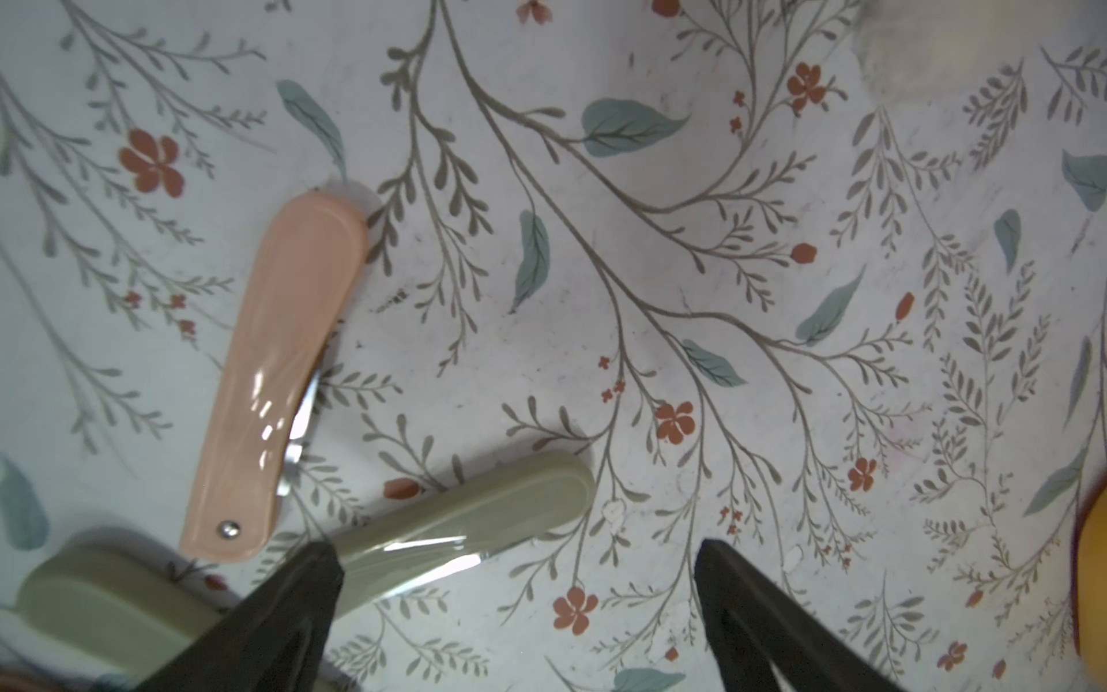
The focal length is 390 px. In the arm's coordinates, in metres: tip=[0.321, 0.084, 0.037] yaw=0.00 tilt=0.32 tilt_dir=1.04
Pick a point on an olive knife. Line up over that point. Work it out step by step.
Olive knife: pixel (466, 515)
Where the gripper would land: (513, 497)
Gap right in the image: about -0.015 m
Gap up in the image: about -0.005 m
Image right, in the arm's axes = (cos(yaw), sin(yaw)) = (cos(0.00), sin(0.00)) = (1.000, 0.000)
Image up, in the arm's axes = (-sin(yaw), cos(yaw)) = (0.000, 1.000)
Move = gap right * image right + gap up * image up = -0.015 * (1.000, 0.000) + (-0.005) * (0.000, 1.000) = (-0.015, -0.005) m
Target = tip + move = (0.321, 0.084) + (-0.015, -0.005) = (0.306, 0.079) m
Length of the move = sqrt((-0.015)^2 + (-0.005)^2) = 0.016 m
Lined up before the move (within 0.02 m)? 0.016 < 0.02, so yes
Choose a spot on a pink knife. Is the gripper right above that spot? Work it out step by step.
Pink knife: pixel (282, 372)
Where the gripper would land: (513, 497)
Gap right in the image: about -0.061 m
Gap up in the image: about 0.042 m
Image right, in the arm's axes = (cos(yaw), sin(yaw)) = (cos(0.00), sin(0.00)) = (1.000, 0.000)
Image up, in the arm's axes = (-sin(yaw), cos(yaw)) = (0.000, 1.000)
Move = gap right * image right + gap up * image up = -0.061 * (1.000, 0.000) + 0.042 * (0.000, 1.000) = (-0.061, 0.042) m
Target = tip + move = (0.321, 0.084) + (-0.061, 0.042) = (0.260, 0.126) m
Length of the move = sqrt((-0.061)^2 + 0.042^2) = 0.074 m
Lined up (within 0.02 m)? 0.074 >= 0.02, so no
